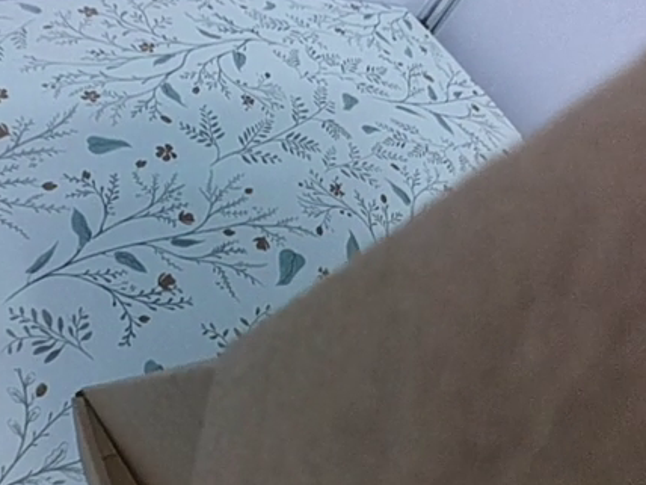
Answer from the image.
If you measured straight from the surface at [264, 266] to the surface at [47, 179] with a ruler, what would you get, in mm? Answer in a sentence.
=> The actual distance between the surface at [264, 266] and the surface at [47, 179] is close to 162 mm.
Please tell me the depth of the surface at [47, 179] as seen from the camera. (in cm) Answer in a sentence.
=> The distance from the camera to the surface at [47, 179] is 31.0 cm.
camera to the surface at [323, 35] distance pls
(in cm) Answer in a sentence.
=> The surface at [323, 35] appears at a camera distance of 57.1 cm.
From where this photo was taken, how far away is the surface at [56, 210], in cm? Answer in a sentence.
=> The z-distance from the camera to the surface at [56, 210] is 30.0 cm.
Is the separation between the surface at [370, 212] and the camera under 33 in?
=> yes
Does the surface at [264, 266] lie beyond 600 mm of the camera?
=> no
